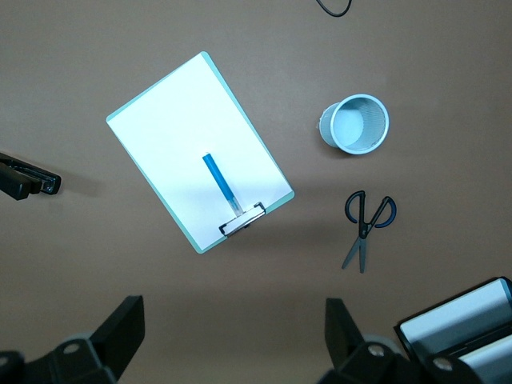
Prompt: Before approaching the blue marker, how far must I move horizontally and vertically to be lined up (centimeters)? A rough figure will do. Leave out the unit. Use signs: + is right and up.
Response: -4, +2

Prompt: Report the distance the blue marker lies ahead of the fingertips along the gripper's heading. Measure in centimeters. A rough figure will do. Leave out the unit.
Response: 41

